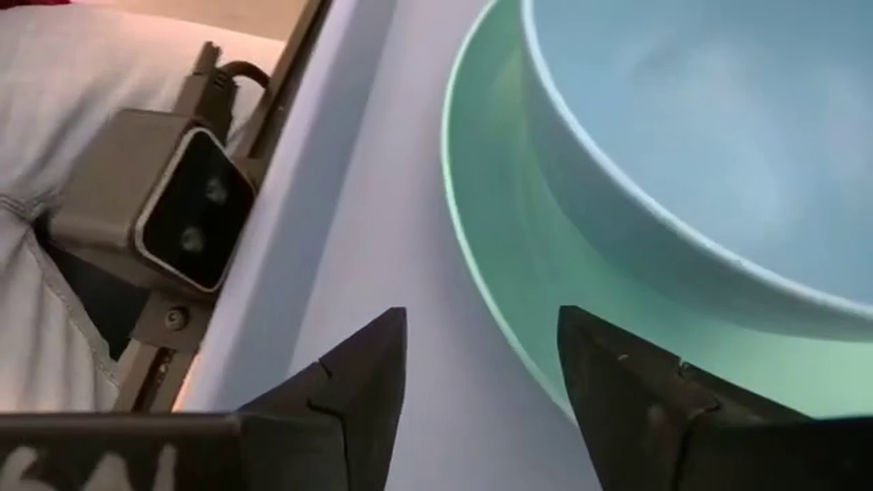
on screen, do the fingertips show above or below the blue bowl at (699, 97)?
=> below
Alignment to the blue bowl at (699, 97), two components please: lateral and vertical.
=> right 3 inches, up 2 inches
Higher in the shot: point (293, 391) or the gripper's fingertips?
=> the gripper's fingertips
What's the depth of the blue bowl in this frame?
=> 6 inches
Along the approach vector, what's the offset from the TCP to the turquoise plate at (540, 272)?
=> 2 inches
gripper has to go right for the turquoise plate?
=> yes
